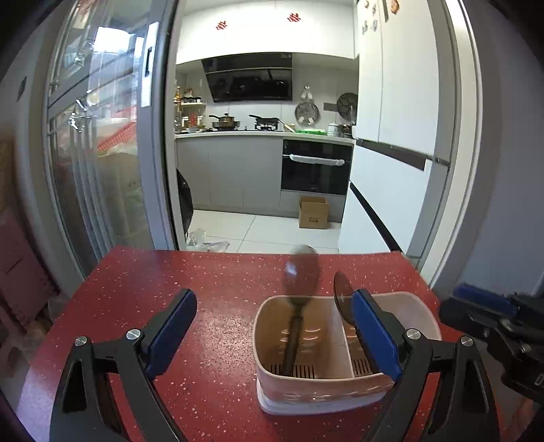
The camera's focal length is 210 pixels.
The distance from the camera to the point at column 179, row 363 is 21.9 centimeters.
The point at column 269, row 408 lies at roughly 16.5 centimeters from the camera.
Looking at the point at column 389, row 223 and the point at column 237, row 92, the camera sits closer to the point at column 389, row 223.
